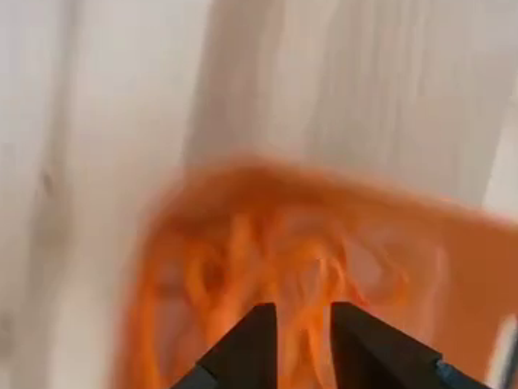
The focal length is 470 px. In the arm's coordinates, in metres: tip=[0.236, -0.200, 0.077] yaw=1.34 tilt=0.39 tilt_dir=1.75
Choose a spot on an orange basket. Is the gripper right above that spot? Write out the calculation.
Orange basket: at (277, 233)
Going straight down, the gripper lands at: (213, 260)
Offset right in the image ≈ 0.027 m
Offset up in the image ≈ 0.008 m
Image right, in the arm's axes = (cos(yaw), sin(yaw)) = (cos(1.34), sin(1.34)) = (0.229, 0.973)
Image up, in the arm's axes = (-sin(yaw), cos(yaw)) = (-0.973, 0.229)
Move = offset right × image right + offset up × image up = 0.027 × (0.229, 0.973) + 0.008 × (-0.973, 0.229) = (-0.002, 0.028) m
Target = tip + move = (0.236, -0.200) + (-0.002, 0.028) = (0.234, -0.172) m
Distance to move = √((-0.002)² + 0.028²) = 0.028 m
Lined up (within 0.02 m)? 0.028 ≥ 0.02, so no
